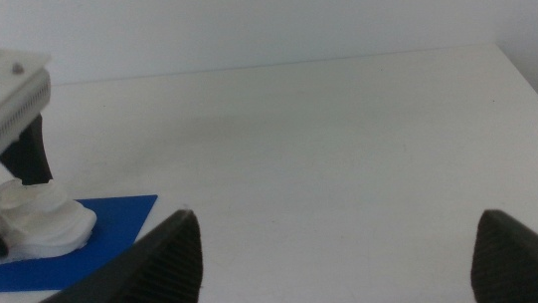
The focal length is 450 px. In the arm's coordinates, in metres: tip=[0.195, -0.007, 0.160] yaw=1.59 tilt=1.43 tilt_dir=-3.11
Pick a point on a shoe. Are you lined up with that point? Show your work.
Shoe: pixel (35, 221)
Where the gripper would land if lowered straight down: below the image
Offset right in the image: about -0.234 m
Offset up in the image: about 0.178 m
Image right, in the arm's axes = (cos(yaw), sin(yaw)) = (cos(1.59), sin(1.59)) = (-0.019, 1.000)
Image up, in the arm's axes = (-sin(yaw), cos(yaw)) = (-1.000, -0.019)
Move = offset right * image right + offset up * image up = -0.234 * (-0.019, 1.000) + 0.178 * (-1.000, -0.019) = (-0.174, -0.237) m
New position = tip + move = (0.195, -0.007) + (-0.174, -0.237) = (0.021, -0.244) m
Distance to move = sqrt((-0.174)^2 + (-0.237)^2) = 0.294 m
Lined up (within 0.02 m)? 0.294 >= 0.02, so no
